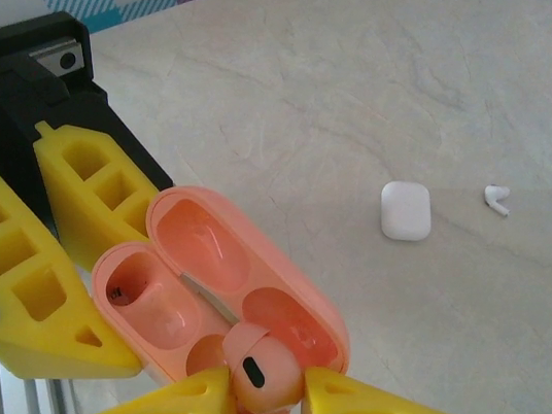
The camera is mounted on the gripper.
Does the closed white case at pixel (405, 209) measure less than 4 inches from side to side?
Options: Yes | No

Yes

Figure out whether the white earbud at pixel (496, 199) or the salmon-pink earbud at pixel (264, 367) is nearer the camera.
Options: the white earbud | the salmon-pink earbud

the salmon-pink earbud

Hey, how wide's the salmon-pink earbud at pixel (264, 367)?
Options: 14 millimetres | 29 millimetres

14 millimetres

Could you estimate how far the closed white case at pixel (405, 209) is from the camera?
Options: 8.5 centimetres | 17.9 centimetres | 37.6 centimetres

37.6 centimetres

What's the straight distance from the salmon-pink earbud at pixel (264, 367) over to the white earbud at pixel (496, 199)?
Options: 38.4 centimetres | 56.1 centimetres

38.4 centimetres

